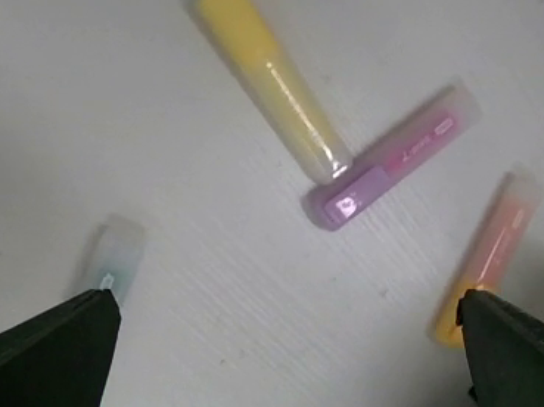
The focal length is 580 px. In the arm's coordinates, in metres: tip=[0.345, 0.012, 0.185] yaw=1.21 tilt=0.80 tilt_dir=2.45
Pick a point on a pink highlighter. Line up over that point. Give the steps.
Pink highlighter: at (451, 112)
Going straight down, the gripper lands at: (199, 225)
Error right in the picture ≈ 0.147 m
Error up in the picture ≈ 0.061 m
Picture right, in the arm's axes = (cos(yaw), sin(yaw)) = (cos(1.21), sin(1.21)) = (0.353, 0.936)
Picture up, in the arm's axes = (-sin(yaw), cos(yaw)) = (-0.936, 0.353)
Move = error right × picture right + error up × picture up = 0.147 × (0.353, 0.936) + 0.061 × (-0.936, 0.353) = (-0.005, 0.159) m
Goal = tip + move = (0.345, 0.012) + (-0.005, 0.159) = (0.340, 0.171) m
Distance to move = √((-0.005)² + 0.159²) = 0.159 m
Lined up before the move (within 0.02 m)? 0.159 ≥ 0.02, so no
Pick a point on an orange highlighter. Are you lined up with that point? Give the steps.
Orange highlighter: at (521, 193)
Going straight down, the gripper lands at: (199, 225)
Error right in the picture ≈ 0.202 m
Error up in the picture ≈ 0.012 m
Picture right, in the arm's axes = (cos(yaw), sin(yaw)) = (cos(1.21), sin(1.21)) = (0.353, 0.936)
Picture up, in the arm's axes = (-sin(yaw), cos(yaw)) = (-0.936, 0.353)
Move = error right × picture right + error up × picture up = 0.202 × (0.353, 0.936) + 0.012 × (-0.936, 0.353) = (0.060, 0.193) m
Goal = tip + move = (0.345, 0.012) + (0.060, 0.193) = (0.405, 0.205) m
Distance to move = √(0.060² + 0.193²) = 0.202 m
Lined up (within 0.02 m)? 0.202 ≥ 0.02, so no
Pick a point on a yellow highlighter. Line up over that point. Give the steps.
Yellow highlighter: at (242, 34)
Going straight down, the gripper lands at: (199, 225)
Error right in the picture ≈ 0.021 m
Error up in the picture ≈ 0.097 m
Picture right, in the arm's axes = (cos(yaw), sin(yaw)) = (cos(1.21), sin(1.21)) = (0.353, 0.936)
Picture up, in the arm's axes = (-sin(yaw), cos(yaw)) = (-0.936, 0.353)
Move = error right × picture right + error up × picture up = 0.021 × (0.353, 0.936) + 0.097 × (-0.936, 0.353) = (-0.083, 0.054) m
Goal = tip + move = (0.345, 0.012) + (-0.083, 0.054) = (0.262, 0.066) m
Distance to move = √((-0.083)² + 0.054²) = 0.099 m
Lined up before the move (within 0.02 m)? 0.099 ≥ 0.02, so no
